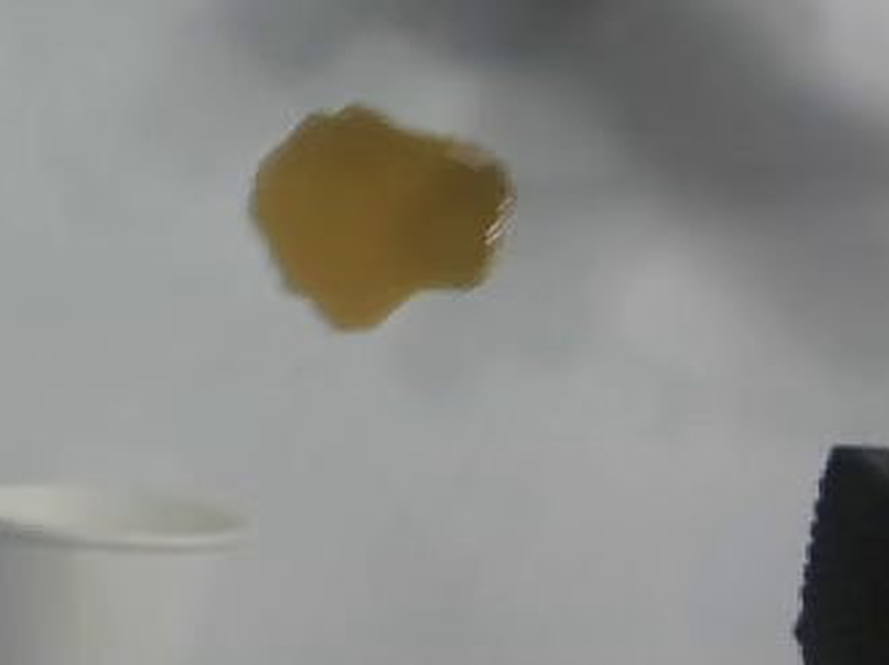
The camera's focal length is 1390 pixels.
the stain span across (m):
0.074
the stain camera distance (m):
0.412
